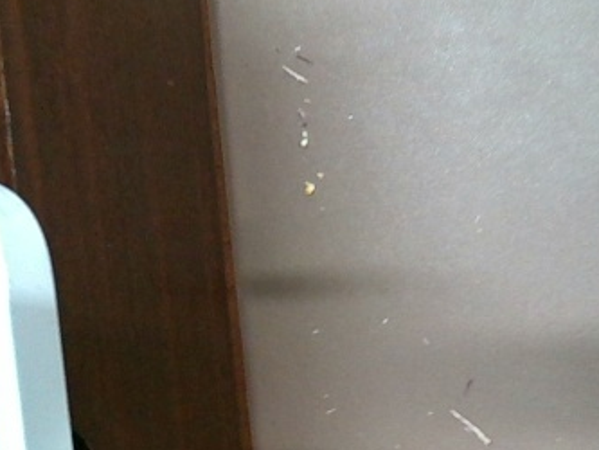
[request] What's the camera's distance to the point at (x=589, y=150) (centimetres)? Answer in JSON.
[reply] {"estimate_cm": 22.2}
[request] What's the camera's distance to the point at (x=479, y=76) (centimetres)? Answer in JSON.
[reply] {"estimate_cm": 23.5}
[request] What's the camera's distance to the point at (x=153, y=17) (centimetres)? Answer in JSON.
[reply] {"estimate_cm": 23.7}
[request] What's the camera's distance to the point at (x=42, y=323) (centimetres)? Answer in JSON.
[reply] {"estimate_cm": 12.9}
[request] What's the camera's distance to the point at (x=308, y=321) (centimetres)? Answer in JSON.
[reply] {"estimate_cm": 26.5}
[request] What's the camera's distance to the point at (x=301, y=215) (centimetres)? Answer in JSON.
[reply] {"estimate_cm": 26.4}
